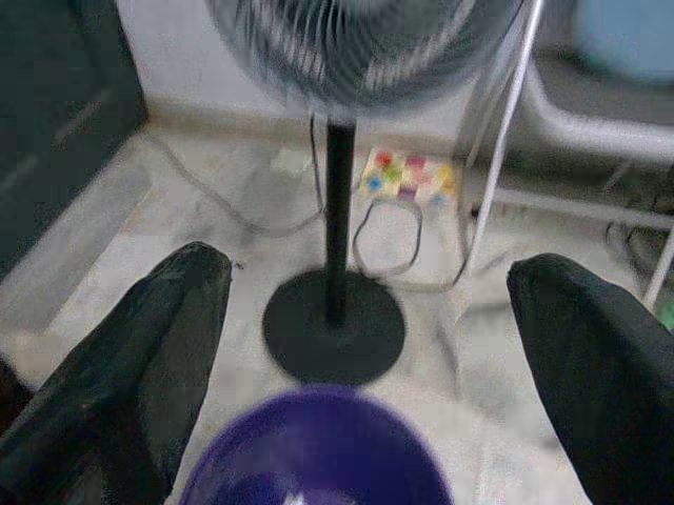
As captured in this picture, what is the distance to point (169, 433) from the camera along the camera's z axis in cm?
7.1

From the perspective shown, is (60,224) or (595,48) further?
(60,224)

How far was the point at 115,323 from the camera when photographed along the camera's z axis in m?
0.067

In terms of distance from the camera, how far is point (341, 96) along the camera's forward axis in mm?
366

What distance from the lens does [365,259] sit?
952 mm

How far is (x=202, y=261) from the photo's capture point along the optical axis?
90 millimetres

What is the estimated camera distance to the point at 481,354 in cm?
81.7

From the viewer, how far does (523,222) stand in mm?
1042

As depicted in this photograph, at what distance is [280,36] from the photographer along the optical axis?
1.121 feet

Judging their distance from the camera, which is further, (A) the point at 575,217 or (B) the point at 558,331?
(A) the point at 575,217

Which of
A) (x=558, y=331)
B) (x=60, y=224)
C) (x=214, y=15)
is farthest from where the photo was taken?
(x=60, y=224)

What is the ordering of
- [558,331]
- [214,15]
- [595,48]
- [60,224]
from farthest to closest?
1. [60,224]
2. [595,48]
3. [214,15]
4. [558,331]

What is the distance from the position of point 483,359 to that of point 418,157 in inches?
23.91

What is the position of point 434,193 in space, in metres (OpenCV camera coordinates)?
(0.251, -0.148, 1.098)

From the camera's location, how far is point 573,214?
1070 mm

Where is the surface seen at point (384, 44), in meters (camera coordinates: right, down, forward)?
(0.039, -0.166, 0.343)

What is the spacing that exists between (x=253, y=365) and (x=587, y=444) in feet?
2.537

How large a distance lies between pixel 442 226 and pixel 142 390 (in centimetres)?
100.3

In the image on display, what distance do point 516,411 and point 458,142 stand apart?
717mm

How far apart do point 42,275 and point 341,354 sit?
646 millimetres

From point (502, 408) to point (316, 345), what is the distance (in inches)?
13.77

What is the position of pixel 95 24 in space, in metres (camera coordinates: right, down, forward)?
(-0.574, -0.539, 1.013)
